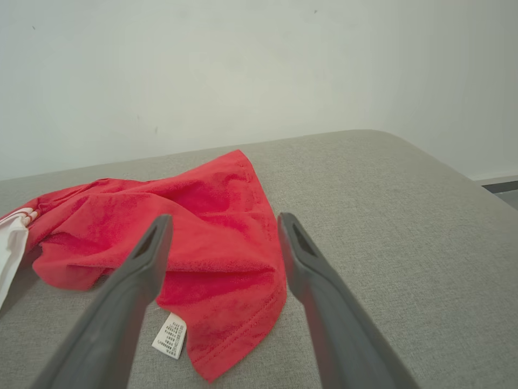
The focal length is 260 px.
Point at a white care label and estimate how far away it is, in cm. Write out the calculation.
Pixel: (168, 342)
Endpoints: (164, 352), (182, 320)
Size in pixels = sqrt((182 - 164)^2 + (352 - 320)^2) = 37 px
Physical size ≈ 2.7 cm
Distance = focal length * physical size / size in pixels = 260 * 2.7 / 37 = 19.0 cm
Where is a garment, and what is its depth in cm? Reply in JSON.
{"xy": [86, 220], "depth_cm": 24.5}
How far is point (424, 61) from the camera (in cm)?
59.3
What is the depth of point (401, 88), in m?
0.63
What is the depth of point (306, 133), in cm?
67.6
